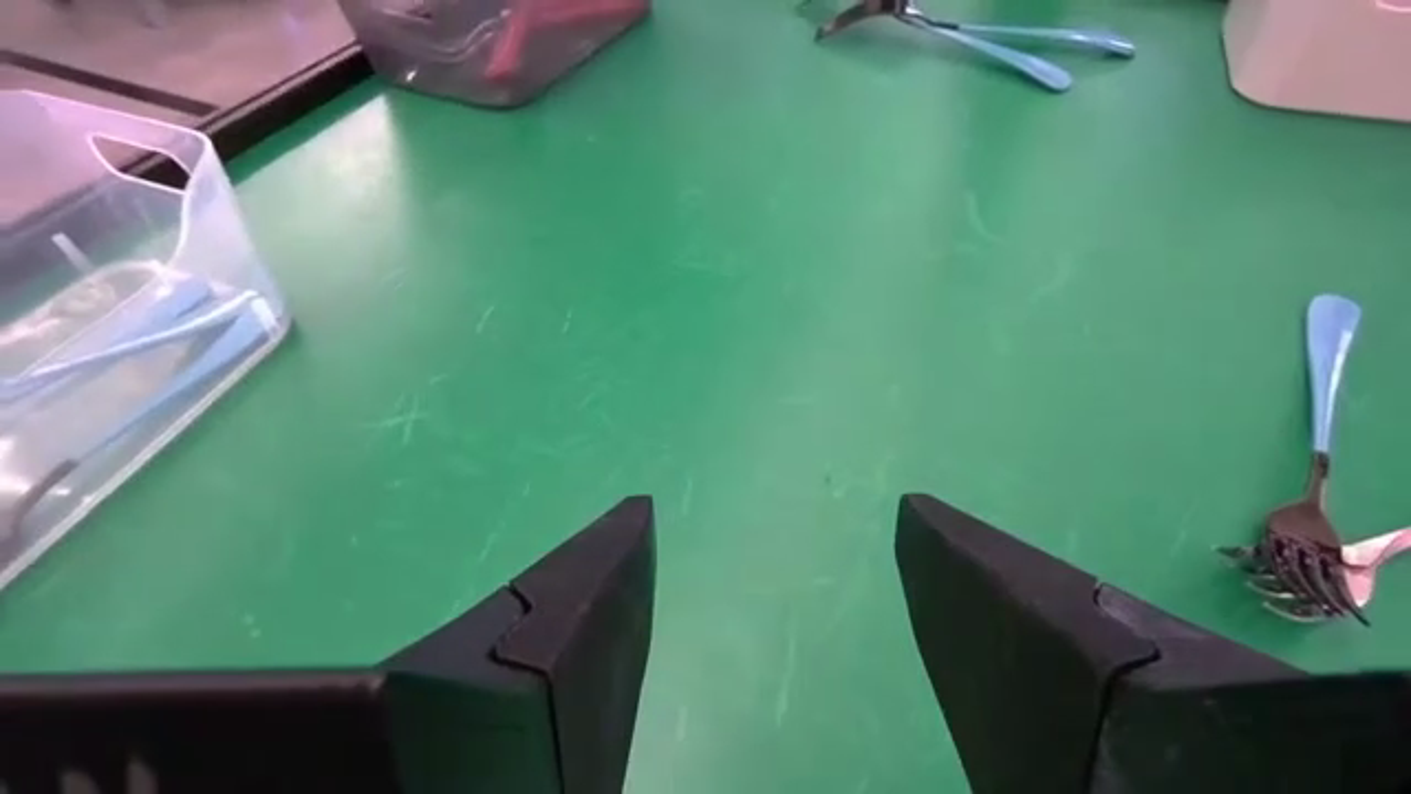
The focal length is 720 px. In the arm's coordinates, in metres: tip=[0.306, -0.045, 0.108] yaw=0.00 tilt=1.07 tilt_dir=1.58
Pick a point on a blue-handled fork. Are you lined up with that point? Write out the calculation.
Blue-handled fork: at (1041, 69)
Going straight down, the gripper lands at: (756, 750)
Error right in the picture ≈ 0.186 m
Error up in the picture ≈ 0.376 m
Picture right, in the arm's axes = (cos(yaw), sin(yaw)) = (cos(0.00), sin(0.00)) = (1.000, 0.000)
Picture up, in the arm's axes = (-sin(yaw), cos(yaw)) = (0.000, 1.000)
Move = error right * picture right + error up * picture up = 0.186 * (1.000, 0.000) + 0.376 * (0.000, 1.000) = (0.186, 0.376) m
Goal = tip + move = (0.306, -0.045) + (0.186, 0.376) = (0.492, 0.331) m
Distance to move = sqrt(0.186^2 + 0.376^2) = 0.419 m
Lined up (within 0.02 m)? 0.419 >= 0.02, so no
